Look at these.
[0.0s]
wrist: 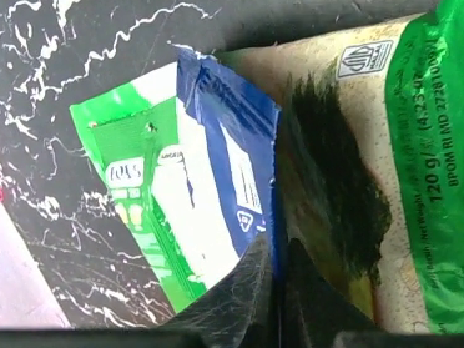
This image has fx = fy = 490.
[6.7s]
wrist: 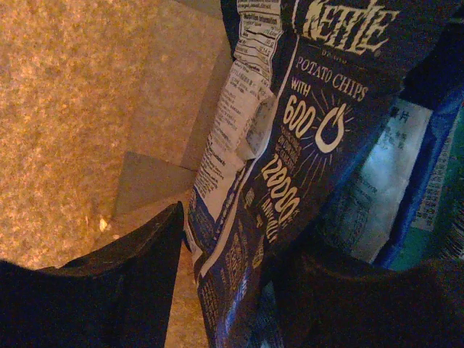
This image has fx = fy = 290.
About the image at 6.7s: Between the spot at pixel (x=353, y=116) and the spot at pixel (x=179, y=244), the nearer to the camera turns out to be the spot at pixel (x=353, y=116).
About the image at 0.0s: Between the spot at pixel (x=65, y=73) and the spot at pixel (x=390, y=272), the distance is 27.7 centimeters.
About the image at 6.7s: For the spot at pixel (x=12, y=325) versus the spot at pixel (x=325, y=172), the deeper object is the spot at pixel (x=325, y=172).
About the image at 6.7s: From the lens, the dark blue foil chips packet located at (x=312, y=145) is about 9.5 centimeters away.
